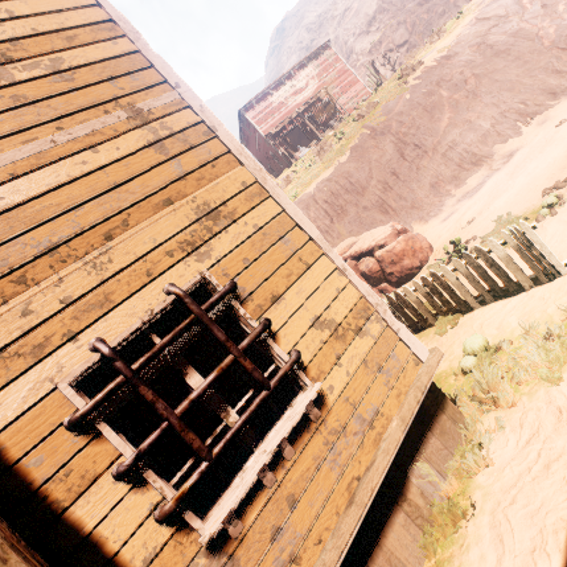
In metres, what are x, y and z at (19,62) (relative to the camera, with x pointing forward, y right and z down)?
(3.89, -2.34, -1.99)

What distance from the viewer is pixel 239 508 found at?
342 centimetres

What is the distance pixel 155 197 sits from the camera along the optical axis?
4007mm

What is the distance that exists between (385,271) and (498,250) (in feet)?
19.9

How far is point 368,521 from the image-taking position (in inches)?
155

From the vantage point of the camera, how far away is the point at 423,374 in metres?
4.52

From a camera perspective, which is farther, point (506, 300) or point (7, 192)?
point (506, 300)

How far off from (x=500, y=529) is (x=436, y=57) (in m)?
22.2

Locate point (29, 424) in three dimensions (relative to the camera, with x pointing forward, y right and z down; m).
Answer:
(3.06, -1.63, 0.90)

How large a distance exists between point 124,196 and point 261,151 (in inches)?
1458

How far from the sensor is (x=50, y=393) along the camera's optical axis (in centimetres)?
317

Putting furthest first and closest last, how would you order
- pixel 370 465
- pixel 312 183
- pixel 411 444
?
pixel 312 183, pixel 411 444, pixel 370 465

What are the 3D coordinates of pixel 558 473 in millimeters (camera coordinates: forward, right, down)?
(3543, 2357, 1613)

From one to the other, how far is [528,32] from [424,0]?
1344 inches

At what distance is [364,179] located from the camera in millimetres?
18247

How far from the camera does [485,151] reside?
16308mm

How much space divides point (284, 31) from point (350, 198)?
72.3 m

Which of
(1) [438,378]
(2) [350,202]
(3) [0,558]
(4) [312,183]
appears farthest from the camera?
(4) [312,183]

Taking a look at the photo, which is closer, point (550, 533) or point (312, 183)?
point (550, 533)

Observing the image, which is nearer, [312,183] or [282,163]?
[312,183]

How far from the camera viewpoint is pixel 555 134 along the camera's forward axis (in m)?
12.3

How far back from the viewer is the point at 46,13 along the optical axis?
4.17 metres

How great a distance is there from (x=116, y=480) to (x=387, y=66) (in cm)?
5443
